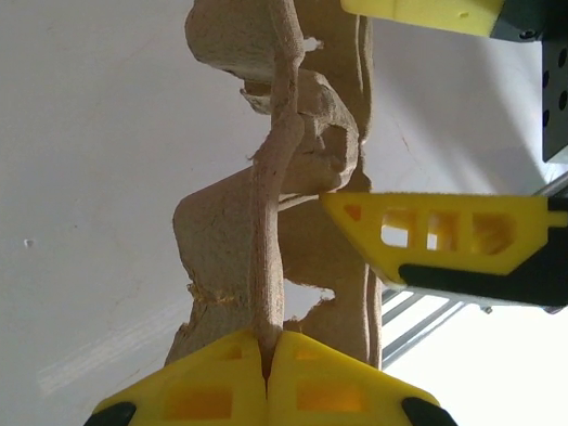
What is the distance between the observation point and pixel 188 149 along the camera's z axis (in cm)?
29.4

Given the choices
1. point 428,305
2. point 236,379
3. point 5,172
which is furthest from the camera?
point 428,305

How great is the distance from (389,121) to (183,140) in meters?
0.19

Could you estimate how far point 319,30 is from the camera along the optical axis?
0.556 feet

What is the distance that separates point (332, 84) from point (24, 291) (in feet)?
0.72

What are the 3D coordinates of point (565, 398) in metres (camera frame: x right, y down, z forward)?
(0.357, 0.235, 0.566)

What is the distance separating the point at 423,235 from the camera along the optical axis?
11.6cm

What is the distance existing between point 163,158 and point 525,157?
40.2cm

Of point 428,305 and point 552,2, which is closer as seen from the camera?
point 552,2

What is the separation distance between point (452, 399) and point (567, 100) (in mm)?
402

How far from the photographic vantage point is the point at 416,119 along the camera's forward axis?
1.305 ft

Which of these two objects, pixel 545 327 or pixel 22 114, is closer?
pixel 22 114

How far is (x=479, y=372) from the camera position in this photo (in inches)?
18.81

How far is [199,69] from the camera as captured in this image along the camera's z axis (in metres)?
0.29

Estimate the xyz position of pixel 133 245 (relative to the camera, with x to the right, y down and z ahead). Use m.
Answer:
(-0.100, 0.022, 0.281)

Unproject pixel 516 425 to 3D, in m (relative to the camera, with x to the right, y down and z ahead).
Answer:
(0.272, 0.248, 0.519)

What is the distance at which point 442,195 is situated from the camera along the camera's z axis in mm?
115

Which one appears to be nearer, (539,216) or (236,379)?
(236,379)

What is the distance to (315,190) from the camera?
0.14 meters

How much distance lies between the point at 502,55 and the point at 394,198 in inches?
16.41

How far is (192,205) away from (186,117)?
7.55 inches

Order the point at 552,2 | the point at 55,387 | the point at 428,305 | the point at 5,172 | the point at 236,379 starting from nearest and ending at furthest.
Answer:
the point at 236,379
the point at 552,2
the point at 5,172
the point at 55,387
the point at 428,305

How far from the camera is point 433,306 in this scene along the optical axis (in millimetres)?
431
